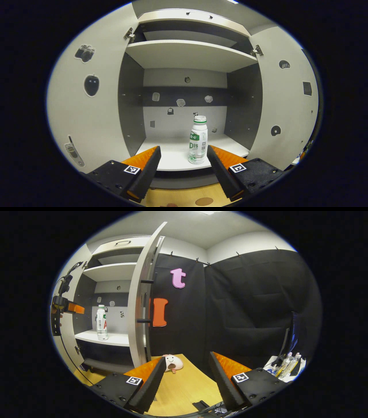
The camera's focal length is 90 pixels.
Depth of the small round plush toy near x=173, y=362 from the viewer? (in mm) Roughly is fine. Leave out the unit.
=> 627
Depth of pixel x=136, y=275 from the viewer? (in mm) Roughly is fine. Leave out the unit.
=> 152
Depth of pixel x=138, y=268 from the viewer? (in mm) Roughly is fine. Leave out the unit.
=> 151
Depth of pixel x=204, y=272 from the viewer? (in mm) Roughly is fine. Leave out the unit.
=> 1178
Depth of pixel x=260, y=322 from the viewer? (in mm) Roughly is fine. Leave out the unit.
=> 603
Depth of pixel x=188, y=366 from the viewer? (in mm) Roughly is fine. Leave out the unit.
=> 717
Estimate how far from the lens pixel x=113, y=319 is. (in mm) Roughly is fine. Leave out the unit.
=> 565
